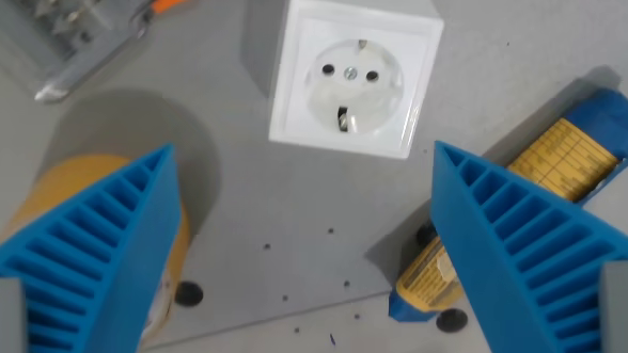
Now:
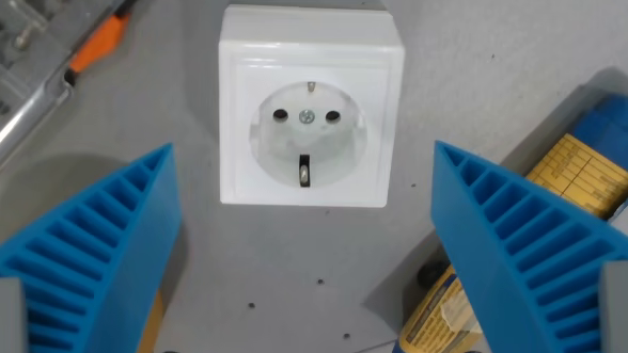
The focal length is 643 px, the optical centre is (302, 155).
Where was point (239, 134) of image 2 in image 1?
[297, 78]
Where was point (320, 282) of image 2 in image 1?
[331, 231]
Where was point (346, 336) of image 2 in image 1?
[346, 283]
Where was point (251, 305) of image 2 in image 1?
[266, 246]
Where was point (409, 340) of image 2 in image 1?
[406, 286]
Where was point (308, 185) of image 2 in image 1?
[346, 130]
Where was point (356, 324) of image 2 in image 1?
[356, 273]
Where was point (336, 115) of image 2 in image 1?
[375, 75]
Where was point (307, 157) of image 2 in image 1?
[345, 109]
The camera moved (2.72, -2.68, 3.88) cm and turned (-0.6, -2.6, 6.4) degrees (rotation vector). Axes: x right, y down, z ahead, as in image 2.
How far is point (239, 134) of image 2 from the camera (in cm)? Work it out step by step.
Match in image 1: (297, 78)
Lens distortion: small
Without the rotation = (297, 78) rotated by (0.6, 2.6, -6.4) degrees = (317, 71)
Disparity in x = 317 - 239 = 78 px
Pixels from centre = 317 - 302 = 15 px
Depth = (focal length * move right - pixels from centre * move ahead) / disparity = (643 * 2.72 - 15 * 3.88) / 78 = (1748.96 - 58.2) / 78 = 1690.76 / 78 = 21.7 cm
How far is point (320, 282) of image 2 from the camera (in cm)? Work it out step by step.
Match in image 1: (331, 231)
Lens distortion: small
Without the rotation = (331, 231) rotated by (0.6, 2.6, -6.4) degrees = (368, 219)
Disparity in y = 219 - 282 = -63 px
Pixels from centre = 219 - 155 = 64 px
Depth = (focal length * move down - pixels from centre * move ahead) / disparity = (643 * (-2.68) - 64 * 3.88) / (-63) = (-1723.24 - 248.32) / (-63) = -1971.56 / (-63) = 31.3 cm
